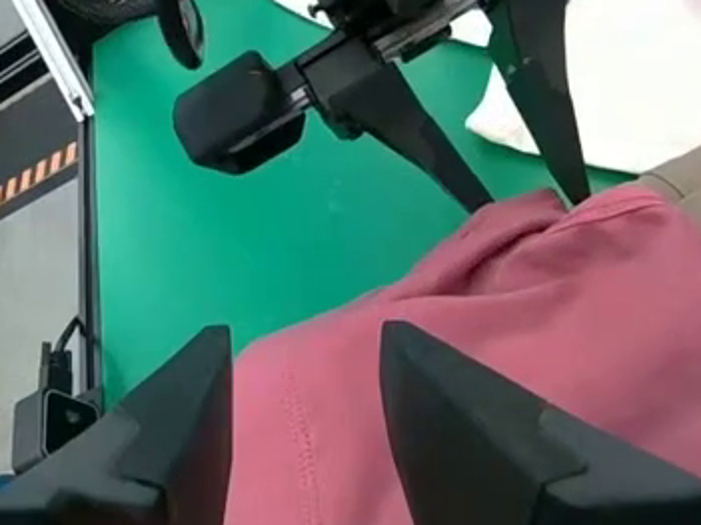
distance from the surface at column 540, row 482 to the surface at column 468, row 28?
A) 0.405 meters
B) 0.197 meters
A)
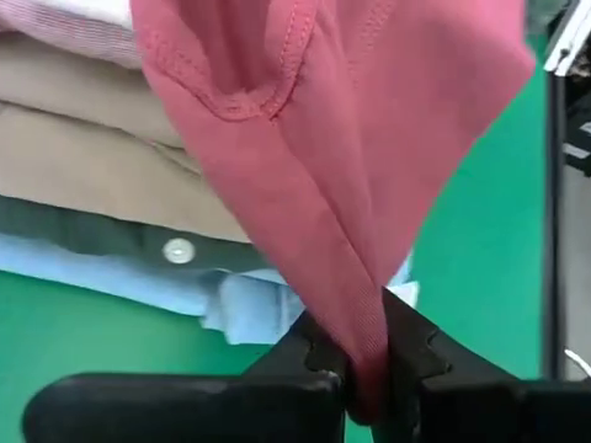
distance from the surface at column 318, row 149 to the surface at column 76, row 223?
A) 0.125 meters
B) 0.599 meters
C) 0.274 meters
D) 0.057 meters
A)
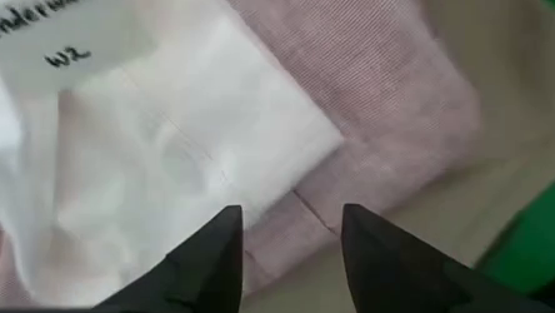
distance from the surface at column 513, row 212 to the surface at column 459, row 147?
A) 0.132 meters
B) 0.086 meters
B)
